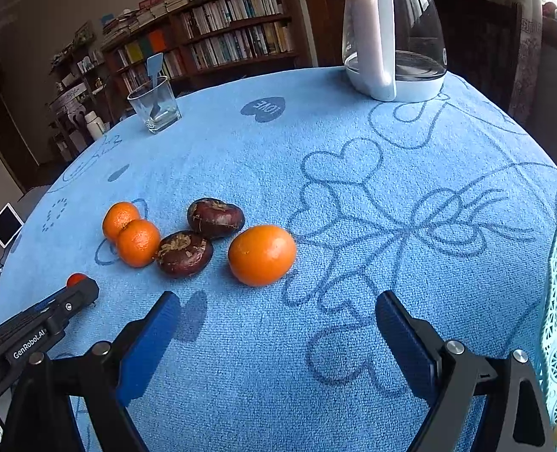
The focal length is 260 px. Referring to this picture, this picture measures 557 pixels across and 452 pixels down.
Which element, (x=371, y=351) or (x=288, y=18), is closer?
(x=371, y=351)

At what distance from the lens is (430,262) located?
0.145 metres

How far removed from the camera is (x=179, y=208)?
0.228 m

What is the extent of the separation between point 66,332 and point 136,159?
244 mm

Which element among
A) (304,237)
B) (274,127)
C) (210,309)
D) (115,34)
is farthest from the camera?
(115,34)

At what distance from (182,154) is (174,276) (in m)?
0.176

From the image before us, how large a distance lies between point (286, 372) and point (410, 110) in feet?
0.960

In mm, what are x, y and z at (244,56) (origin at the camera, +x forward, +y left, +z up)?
(1453, 221, 1119)

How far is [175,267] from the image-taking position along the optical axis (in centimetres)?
16.2

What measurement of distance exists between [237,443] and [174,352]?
7.0 cm

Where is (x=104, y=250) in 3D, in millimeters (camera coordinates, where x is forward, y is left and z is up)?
(215, 171, -25)

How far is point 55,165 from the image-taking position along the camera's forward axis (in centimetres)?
267.3

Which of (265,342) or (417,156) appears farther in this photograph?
(417,156)

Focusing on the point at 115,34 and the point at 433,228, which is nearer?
the point at 433,228

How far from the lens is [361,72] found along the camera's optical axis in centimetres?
24.0

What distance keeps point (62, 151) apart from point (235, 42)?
279.4 centimetres

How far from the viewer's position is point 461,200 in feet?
0.549

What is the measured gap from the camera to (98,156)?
1.215 feet

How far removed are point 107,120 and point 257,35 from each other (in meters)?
1.420

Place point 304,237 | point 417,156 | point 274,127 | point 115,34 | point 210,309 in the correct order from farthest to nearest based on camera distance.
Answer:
point 115,34 → point 274,127 → point 417,156 → point 304,237 → point 210,309

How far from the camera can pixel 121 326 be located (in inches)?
6.24

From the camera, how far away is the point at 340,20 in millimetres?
1247

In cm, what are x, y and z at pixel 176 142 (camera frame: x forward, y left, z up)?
(31.3, 13.4, 11.0)
